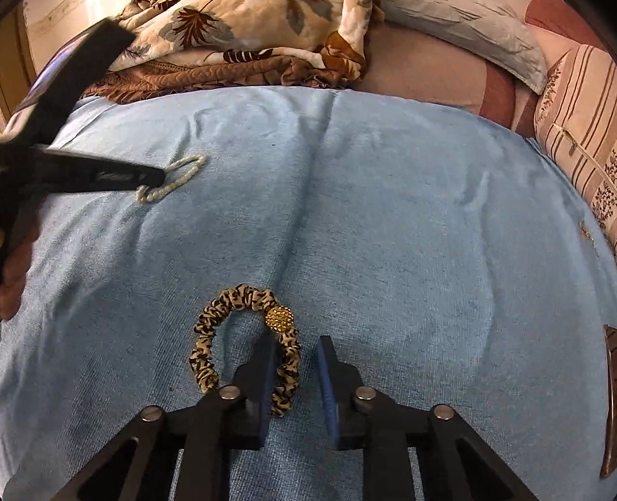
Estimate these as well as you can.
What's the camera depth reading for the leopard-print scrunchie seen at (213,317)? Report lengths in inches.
I'd say 4.4 inches.
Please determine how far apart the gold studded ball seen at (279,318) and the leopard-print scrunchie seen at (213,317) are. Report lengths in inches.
approx 1.2 inches
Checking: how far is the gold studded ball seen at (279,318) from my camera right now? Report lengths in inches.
4.7 inches or so.
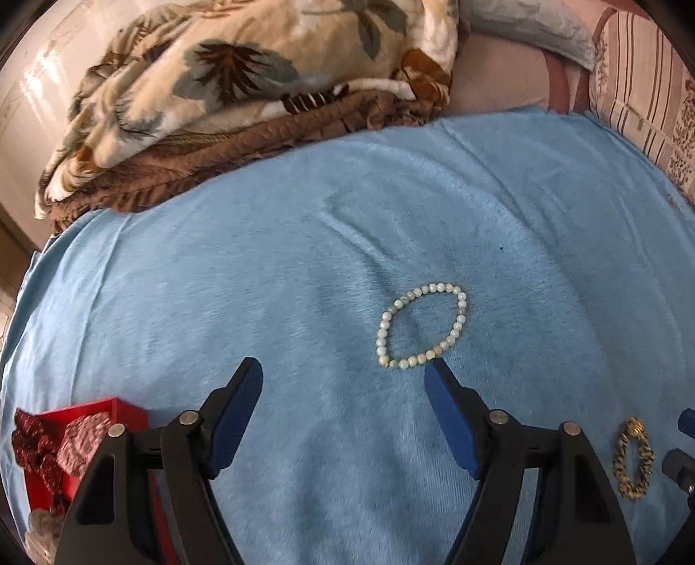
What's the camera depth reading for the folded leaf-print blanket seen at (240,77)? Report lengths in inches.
I'd say 8.8 inches.
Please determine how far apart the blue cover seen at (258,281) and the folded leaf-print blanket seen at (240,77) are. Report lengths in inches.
approx 9.2 inches
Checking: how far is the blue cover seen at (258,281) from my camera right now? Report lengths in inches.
8.0 inches or so.
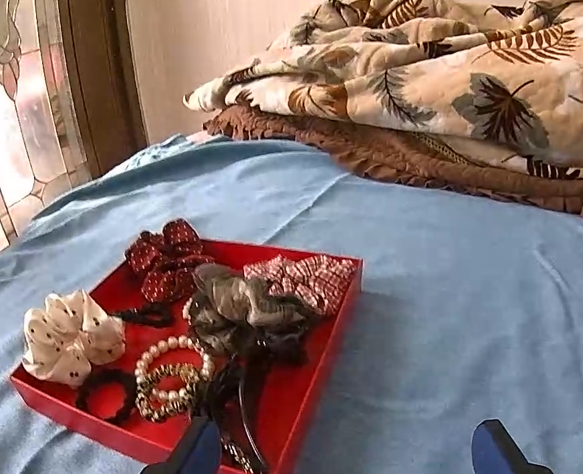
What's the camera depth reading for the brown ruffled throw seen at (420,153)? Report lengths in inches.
I'd say 24.3 inches.
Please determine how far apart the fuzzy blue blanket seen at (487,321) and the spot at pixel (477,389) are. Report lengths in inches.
approx 3.4 inches
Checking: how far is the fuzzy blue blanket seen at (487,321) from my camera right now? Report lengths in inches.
13.1 inches or so.
